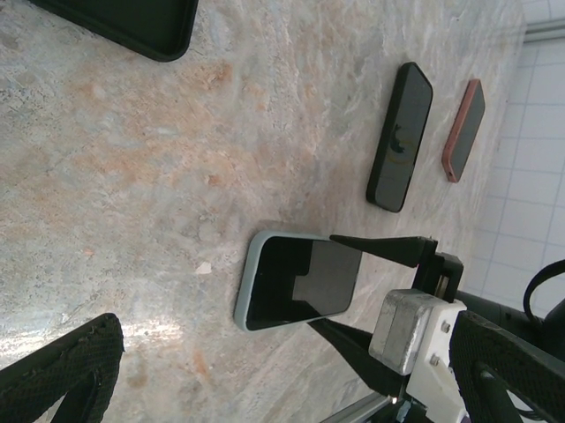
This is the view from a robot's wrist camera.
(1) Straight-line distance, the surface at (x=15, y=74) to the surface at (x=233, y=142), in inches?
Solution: Estimated: 4.4 in.
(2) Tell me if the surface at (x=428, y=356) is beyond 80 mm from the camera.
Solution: Yes
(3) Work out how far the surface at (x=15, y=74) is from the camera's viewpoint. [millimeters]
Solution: Depth: 133 mm.
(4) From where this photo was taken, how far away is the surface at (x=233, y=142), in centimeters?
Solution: The surface at (x=233, y=142) sits about 21.5 cm away.
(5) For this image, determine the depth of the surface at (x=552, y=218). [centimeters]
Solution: Depth: 70.2 cm.
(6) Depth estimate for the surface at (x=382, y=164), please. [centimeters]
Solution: Its depth is about 34.2 cm.
